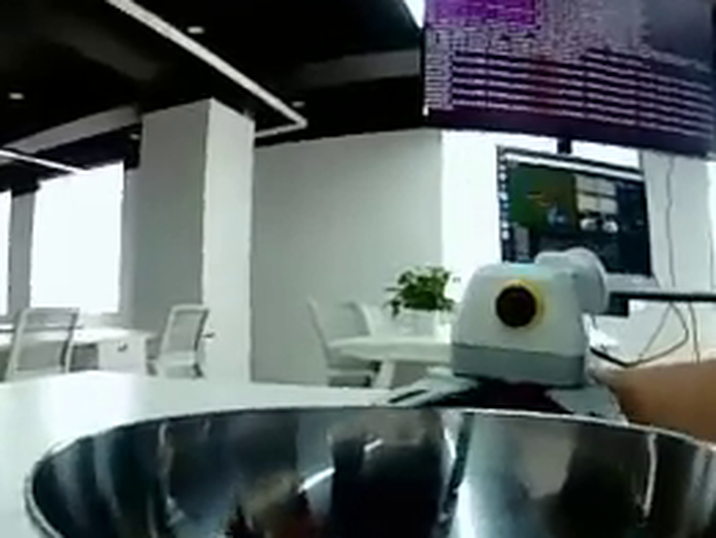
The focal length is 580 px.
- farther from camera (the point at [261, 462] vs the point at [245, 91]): the point at [245, 91]
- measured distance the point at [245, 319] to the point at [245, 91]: 1.90 m
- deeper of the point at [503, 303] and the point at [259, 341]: the point at [259, 341]
